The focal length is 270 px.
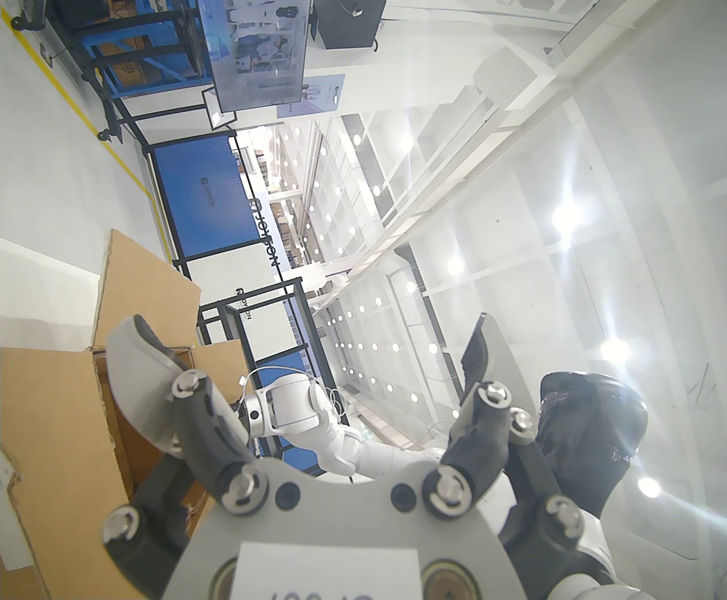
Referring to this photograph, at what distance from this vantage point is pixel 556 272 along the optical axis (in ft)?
13.82

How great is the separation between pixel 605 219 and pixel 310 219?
5.49 metres

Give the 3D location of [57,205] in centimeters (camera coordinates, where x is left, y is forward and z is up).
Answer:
(154.5, 132.8, 53.1)

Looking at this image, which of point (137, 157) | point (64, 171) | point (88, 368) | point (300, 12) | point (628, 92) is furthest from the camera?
point (628, 92)

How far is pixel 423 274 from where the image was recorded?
608.4 cm

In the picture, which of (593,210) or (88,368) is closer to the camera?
(88,368)

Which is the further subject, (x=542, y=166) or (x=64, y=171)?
(x=542, y=166)

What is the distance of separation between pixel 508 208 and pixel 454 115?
1886 mm

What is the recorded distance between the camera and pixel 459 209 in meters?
5.38

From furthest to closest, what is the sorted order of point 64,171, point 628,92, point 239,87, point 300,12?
point 628,92, point 239,87, point 300,12, point 64,171

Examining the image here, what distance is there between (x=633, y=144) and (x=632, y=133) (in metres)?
0.16

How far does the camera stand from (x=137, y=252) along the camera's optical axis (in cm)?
29.6

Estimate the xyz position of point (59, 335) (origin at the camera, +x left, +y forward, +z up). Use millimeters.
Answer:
(446, 392, -47)

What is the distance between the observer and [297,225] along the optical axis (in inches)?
247.16

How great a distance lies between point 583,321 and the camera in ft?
13.18

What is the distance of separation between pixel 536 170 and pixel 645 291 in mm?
2450

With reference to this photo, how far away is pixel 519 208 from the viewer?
179.74 inches

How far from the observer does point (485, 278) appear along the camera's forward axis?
5.09 m

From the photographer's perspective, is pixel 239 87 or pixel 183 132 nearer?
pixel 239 87

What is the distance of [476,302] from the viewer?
5255 mm

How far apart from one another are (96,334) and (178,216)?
3.51 metres

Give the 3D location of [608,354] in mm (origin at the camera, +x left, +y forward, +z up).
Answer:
(-3873, 3821, -727)

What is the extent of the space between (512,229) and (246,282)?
4450 mm
